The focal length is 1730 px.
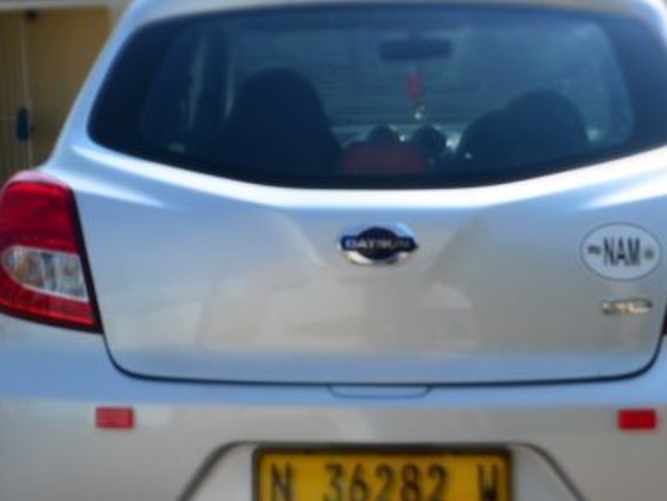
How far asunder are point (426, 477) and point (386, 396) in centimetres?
17

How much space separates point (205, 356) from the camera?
3.34m

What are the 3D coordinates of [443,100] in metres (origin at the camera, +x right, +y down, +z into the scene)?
(0.26, -0.36, 4.16)

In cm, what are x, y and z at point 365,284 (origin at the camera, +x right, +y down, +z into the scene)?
(6, 7, 332)

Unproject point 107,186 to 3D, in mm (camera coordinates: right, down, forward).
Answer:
(-455, -129, 3502)

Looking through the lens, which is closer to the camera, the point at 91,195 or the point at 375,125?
the point at 91,195

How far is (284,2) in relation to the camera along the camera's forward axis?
3794 mm

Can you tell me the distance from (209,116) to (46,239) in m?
0.47

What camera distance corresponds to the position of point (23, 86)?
16676 mm

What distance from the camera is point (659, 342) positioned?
3.32m

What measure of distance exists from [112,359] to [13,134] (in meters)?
13.7

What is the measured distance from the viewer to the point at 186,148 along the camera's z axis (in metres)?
3.62

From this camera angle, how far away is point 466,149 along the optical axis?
3.58 meters

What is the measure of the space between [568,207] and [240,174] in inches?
26.2

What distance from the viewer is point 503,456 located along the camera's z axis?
3.25 meters

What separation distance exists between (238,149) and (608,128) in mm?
768

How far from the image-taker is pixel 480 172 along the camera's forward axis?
137 inches

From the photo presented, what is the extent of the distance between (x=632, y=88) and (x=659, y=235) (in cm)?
45

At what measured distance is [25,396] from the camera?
3399mm

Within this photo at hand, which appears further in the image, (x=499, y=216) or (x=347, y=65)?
(x=347, y=65)
